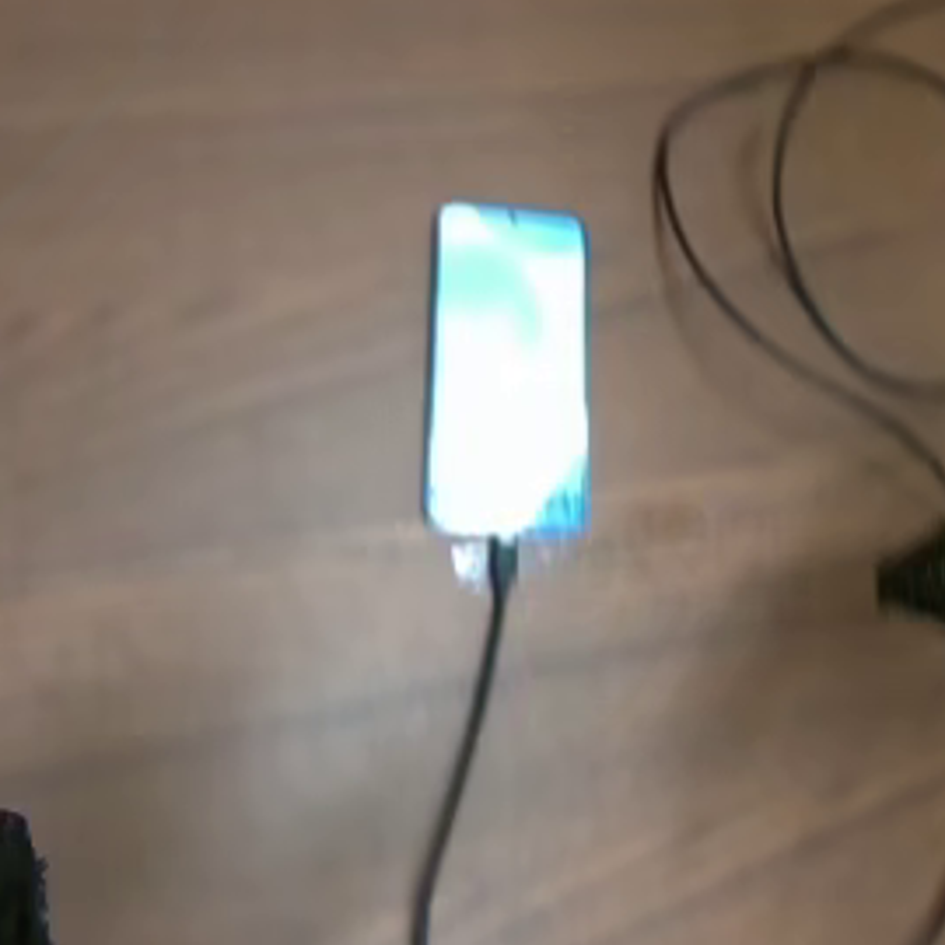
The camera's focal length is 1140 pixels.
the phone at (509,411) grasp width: 7.4 centimetres
